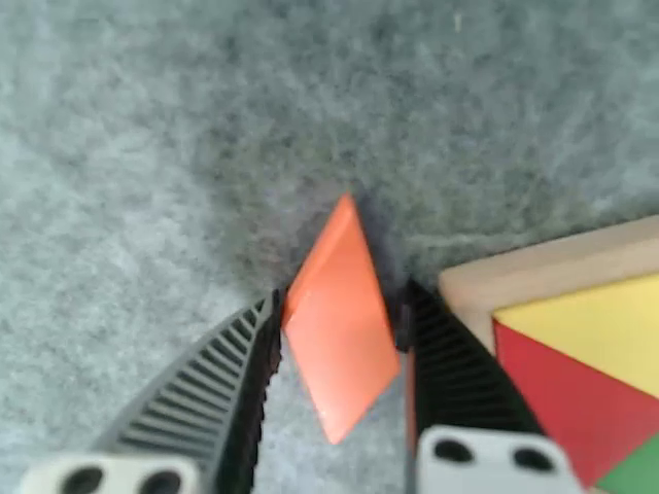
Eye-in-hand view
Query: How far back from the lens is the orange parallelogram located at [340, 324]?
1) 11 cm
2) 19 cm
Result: 1
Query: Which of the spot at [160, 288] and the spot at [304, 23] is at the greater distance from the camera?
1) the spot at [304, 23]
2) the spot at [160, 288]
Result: 2
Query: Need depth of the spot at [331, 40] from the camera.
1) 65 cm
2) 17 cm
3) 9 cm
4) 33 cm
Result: 3
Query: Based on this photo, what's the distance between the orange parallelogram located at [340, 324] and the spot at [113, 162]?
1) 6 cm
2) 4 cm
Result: 1
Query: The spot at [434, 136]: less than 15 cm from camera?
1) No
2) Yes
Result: 2
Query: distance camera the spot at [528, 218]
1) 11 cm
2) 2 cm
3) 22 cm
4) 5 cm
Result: 1
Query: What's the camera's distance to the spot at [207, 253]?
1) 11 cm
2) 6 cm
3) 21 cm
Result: 1
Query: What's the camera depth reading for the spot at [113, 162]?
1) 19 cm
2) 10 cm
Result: 2
